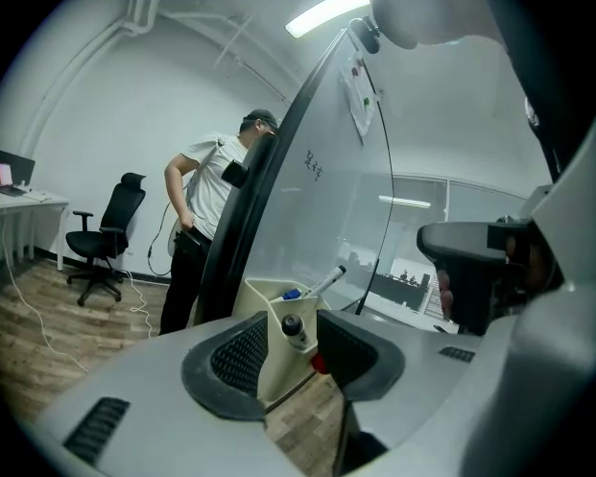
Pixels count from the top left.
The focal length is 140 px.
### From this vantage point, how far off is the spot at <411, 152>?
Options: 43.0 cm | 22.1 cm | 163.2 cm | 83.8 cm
163.2 cm

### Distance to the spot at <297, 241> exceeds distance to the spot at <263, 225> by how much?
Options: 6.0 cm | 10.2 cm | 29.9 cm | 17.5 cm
6.0 cm

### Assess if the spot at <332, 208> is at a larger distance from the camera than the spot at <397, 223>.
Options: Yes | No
No

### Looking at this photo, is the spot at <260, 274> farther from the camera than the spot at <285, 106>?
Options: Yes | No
No

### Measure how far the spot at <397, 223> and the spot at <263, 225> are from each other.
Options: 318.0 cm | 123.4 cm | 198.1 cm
198.1 cm

